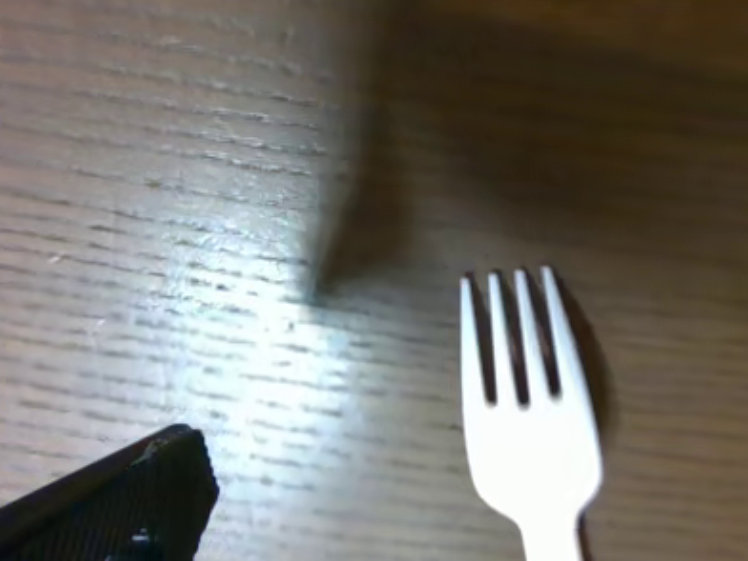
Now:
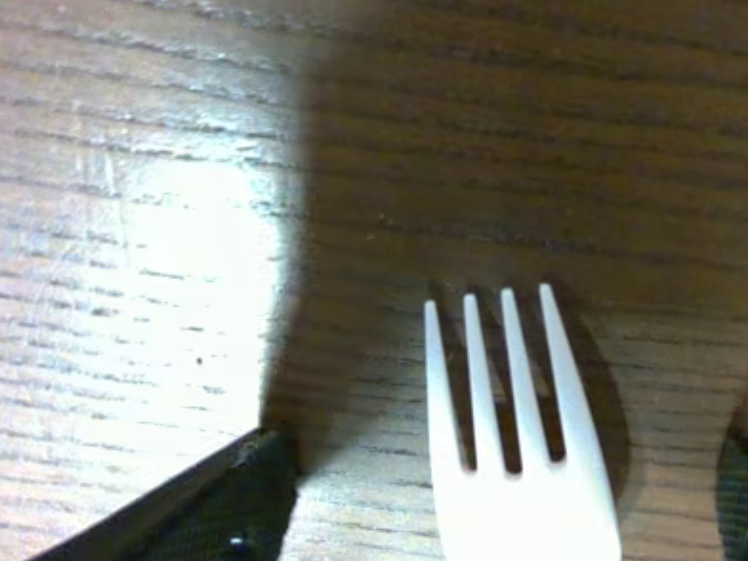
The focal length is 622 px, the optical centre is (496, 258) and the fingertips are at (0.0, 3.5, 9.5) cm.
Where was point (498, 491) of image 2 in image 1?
[513, 419]
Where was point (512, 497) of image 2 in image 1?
[523, 423]
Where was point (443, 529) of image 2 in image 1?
[471, 455]
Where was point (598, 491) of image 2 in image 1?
[586, 421]
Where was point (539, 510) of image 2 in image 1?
[542, 435]
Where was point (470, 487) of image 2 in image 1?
[494, 417]
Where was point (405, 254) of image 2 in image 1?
[446, 245]
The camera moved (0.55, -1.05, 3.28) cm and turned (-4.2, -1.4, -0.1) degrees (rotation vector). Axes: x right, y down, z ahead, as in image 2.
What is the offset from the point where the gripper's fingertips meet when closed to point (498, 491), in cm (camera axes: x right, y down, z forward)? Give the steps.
Match in image 1: (513, 419)
Lens distortion: small
Without the rotation = (513, 419) rotated by (4.2, 1.4, 0.1) degrees = (528, 371)
Shift in y = 371 - 491 = -120 px
Pixels from centre = 371 - 258 = 113 px
Depth = (focal length × move down - pixels from centre × move ahead) / shift = (622 × (-1.05) - 113 × 3.28) / (-120) = (-653.1 - 370.64) / (-120) = -1023.74 / (-120) = 8.5 cm
Right of the camera = (x - centre x) × depth / focal length = (498 - 496) × 8.5 / 622 = 0.0 cm
Down from the camera = (y - centre y) × depth / focal length = (491 - 258) × 8.5 / 622 = 3.2 cm
From the fingertips = (right, down, depth) - fingertips = (0.0, 3.2, 8.5) - (0.0, 3.5, 9.5) = (0.0, -0.3, -1.0) cm
Between the fingers? yes
